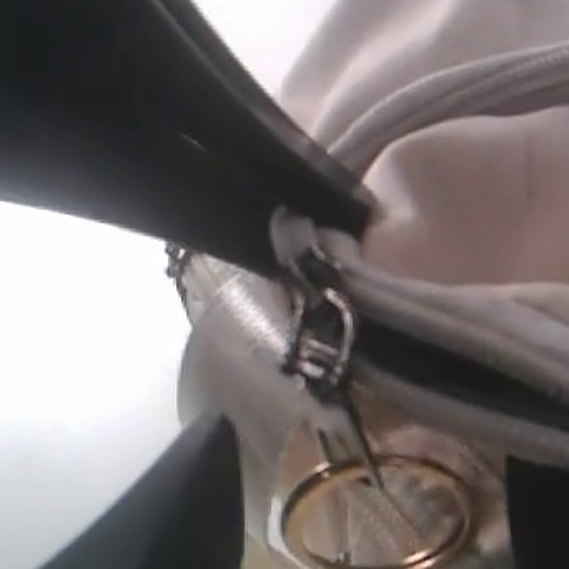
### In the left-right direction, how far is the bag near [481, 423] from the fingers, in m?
0.012 m to the right.

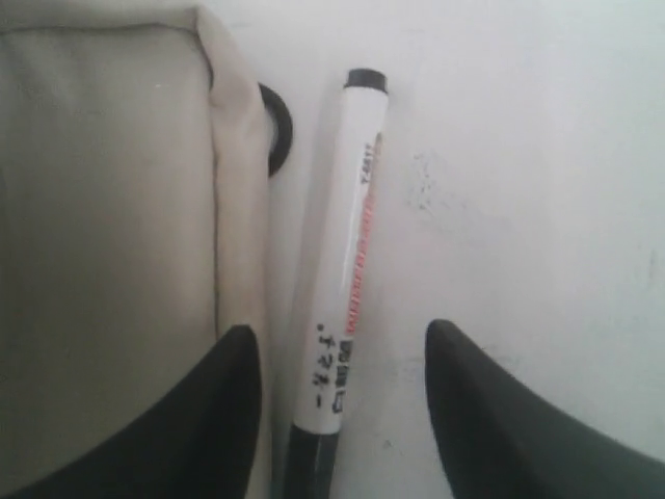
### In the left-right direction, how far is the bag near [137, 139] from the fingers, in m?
0.056 m to the left.

